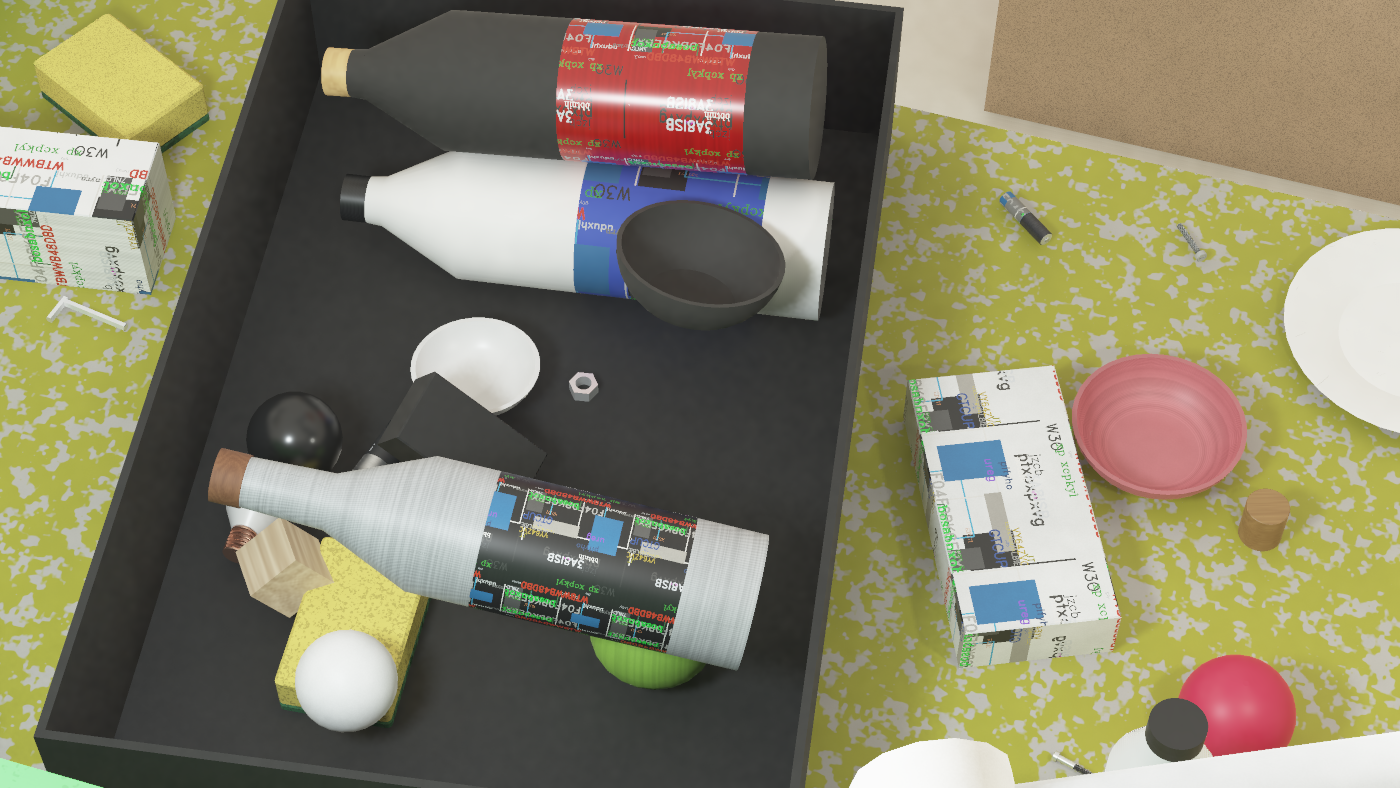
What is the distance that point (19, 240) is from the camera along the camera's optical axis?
1.703m

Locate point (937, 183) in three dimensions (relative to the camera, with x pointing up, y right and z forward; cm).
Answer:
(14.1, 15.9, 179.5)

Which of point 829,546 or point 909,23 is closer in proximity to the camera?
point 829,546

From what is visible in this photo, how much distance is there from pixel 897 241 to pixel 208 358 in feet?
1.495

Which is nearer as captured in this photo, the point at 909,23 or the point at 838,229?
the point at 838,229

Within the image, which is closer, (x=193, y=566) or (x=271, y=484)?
(x=271, y=484)

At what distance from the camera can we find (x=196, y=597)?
1.590m

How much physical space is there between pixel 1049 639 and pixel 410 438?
1.284ft

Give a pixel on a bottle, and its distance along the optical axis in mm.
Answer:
(525, 548), 1424 mm

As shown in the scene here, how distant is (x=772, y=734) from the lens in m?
1.539

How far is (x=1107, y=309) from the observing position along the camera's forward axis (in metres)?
1.732

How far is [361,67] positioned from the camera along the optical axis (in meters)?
1.668

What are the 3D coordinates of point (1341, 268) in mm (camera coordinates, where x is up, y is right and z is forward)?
(82, 417, 1739)

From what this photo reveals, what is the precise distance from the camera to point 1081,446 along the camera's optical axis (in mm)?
1629

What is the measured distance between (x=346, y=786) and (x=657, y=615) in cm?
18.6

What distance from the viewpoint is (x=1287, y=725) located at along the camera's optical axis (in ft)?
4.896

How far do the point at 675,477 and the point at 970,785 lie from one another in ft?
2.204

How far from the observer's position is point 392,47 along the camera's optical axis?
166.0cm

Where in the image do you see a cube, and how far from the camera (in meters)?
[283, 566], 1.538 meters
